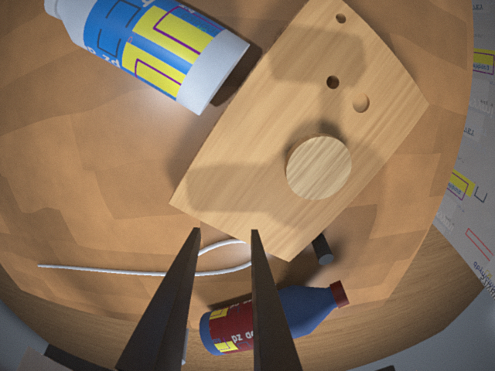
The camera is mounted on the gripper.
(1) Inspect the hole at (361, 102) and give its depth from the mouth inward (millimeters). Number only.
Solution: 3
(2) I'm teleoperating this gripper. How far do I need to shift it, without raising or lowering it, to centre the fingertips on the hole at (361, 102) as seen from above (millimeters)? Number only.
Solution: 113
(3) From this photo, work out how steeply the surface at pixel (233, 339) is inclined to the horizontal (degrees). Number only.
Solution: 38
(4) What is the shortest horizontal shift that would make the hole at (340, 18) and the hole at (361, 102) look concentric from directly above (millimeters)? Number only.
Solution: 57
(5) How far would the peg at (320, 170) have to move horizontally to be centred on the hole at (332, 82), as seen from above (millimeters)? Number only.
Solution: 57
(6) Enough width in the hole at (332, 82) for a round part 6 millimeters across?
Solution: yes
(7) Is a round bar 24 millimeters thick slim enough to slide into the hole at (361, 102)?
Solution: no
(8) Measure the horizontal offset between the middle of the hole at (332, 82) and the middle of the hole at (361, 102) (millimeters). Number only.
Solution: 25
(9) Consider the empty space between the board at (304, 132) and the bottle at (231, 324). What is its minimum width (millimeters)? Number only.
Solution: 45
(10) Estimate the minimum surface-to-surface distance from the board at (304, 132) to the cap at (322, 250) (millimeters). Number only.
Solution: 12
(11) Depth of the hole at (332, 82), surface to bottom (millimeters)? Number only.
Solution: 12
